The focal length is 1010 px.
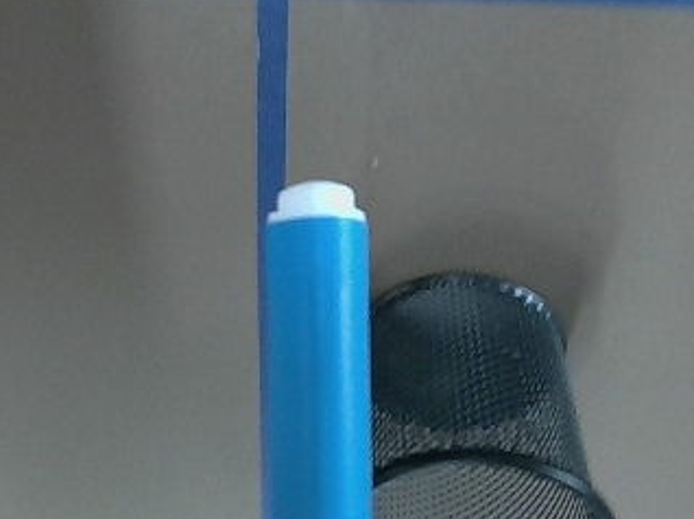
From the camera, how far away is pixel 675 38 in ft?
1.083

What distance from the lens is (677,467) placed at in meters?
0.445

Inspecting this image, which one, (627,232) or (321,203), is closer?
(321,203)

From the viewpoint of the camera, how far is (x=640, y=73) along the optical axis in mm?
337

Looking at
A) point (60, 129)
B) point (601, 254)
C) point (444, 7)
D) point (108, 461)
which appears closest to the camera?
point (444, 7)

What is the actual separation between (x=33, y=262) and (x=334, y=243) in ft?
0.919

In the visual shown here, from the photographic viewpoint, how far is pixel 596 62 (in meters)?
0.335

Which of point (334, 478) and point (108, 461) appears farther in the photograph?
point (108, 461)

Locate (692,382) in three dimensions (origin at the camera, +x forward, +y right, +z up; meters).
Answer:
(0.416, 0.136, -0.049)

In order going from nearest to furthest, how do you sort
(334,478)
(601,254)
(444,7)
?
(334,478) → (444,7) → (601,254)

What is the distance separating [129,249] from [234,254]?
41 millimetres

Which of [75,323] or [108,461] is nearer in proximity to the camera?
[75,323]

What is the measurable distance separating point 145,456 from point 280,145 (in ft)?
0.584

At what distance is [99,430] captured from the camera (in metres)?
0.444

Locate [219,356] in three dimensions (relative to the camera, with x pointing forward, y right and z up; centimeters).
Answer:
(41.5, -5.3, -4.0)

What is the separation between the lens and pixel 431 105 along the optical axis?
346 mm

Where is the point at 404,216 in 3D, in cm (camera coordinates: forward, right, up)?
(37.2, 2.1, 1.5)

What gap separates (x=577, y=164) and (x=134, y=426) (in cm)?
22.0

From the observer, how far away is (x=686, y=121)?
347 millimetres

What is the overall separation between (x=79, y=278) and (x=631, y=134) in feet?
0.693

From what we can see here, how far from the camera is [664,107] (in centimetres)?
34.5

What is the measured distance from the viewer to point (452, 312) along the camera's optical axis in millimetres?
373
